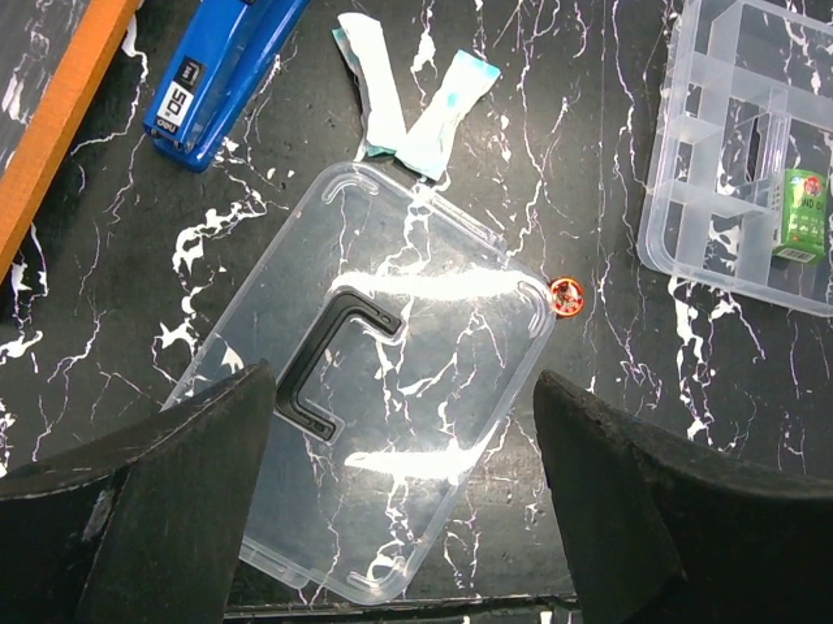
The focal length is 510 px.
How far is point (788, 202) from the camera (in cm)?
34.5
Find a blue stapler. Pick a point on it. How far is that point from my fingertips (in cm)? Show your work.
Where the fingertips would meet: pixel (401, 380), depth: about 14.9 cm
Blue stapler: pixel (216, 78), depth: about 27.0 cm
Ahead = object depth - fingertip depth = 27.0 - 14.9 = 12.1 cm
Right of the fingertips: about -10.0 cm
Down from the fingertips: about -14.6 cm
Straight-line distance = sqrt(ahead^2 + right^2 + down^2) = sqrt(12.1^2 + (-10.0)^2 + (-14.6)^2) = 21.4 cm
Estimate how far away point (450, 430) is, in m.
0.315
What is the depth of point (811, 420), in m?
0.360
